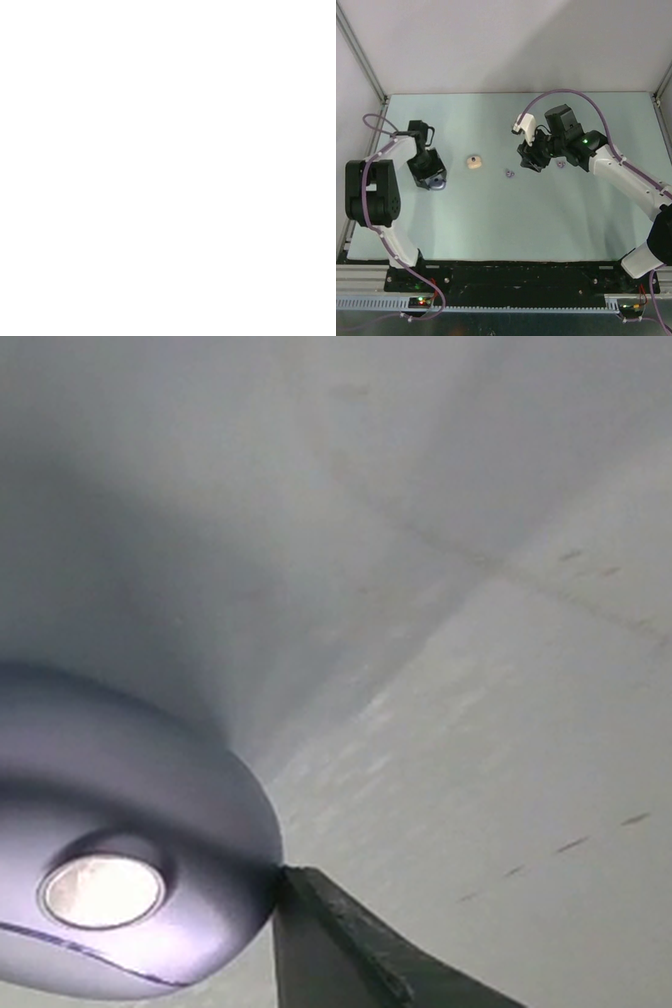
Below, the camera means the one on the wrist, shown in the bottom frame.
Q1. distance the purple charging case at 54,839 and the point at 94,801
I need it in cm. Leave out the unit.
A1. 0.7

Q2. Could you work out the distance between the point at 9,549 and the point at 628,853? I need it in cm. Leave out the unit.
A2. 12.6

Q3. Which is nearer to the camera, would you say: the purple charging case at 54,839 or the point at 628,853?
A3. purple charging case at 54,839

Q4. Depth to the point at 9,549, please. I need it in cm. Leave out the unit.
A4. 12.6

